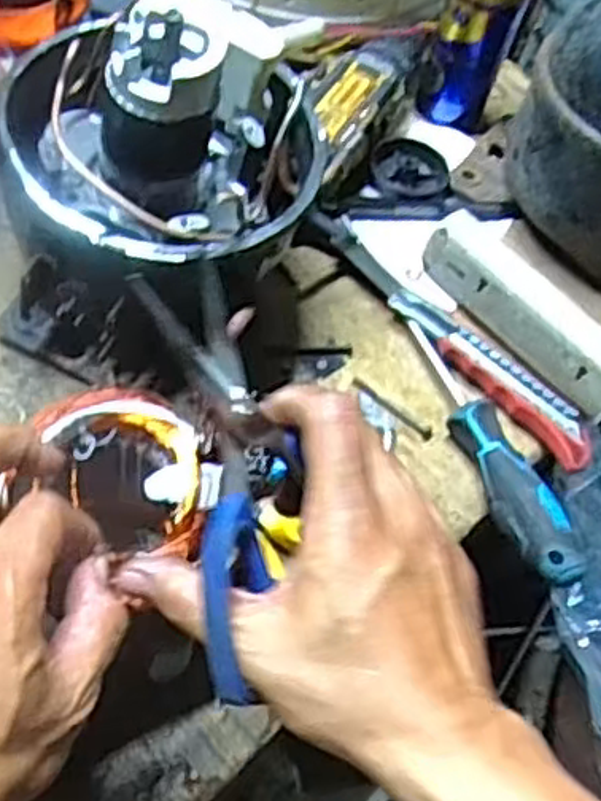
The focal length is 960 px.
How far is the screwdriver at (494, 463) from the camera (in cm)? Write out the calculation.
Edges: (404, 318), (579, 580)
Real size across the view ≈ 18.2 cm
Apparent size = √((579 - 404)² + (580 - 318)²) = 315 px
Depth = focal length × real size / apparent size = 960 × 18.2 / 315 = 55.5 cm
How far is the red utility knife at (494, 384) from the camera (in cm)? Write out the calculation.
Edges: (402, 288), (590, 459)
Real size across the view ≈ 15.6 cm
Apparent size = √((590 - 402)² + (459 - 288)²) = 254 px
Depth = focal length × real size / apparent size = 960 × 15.6 / 254 = 59.0 cm
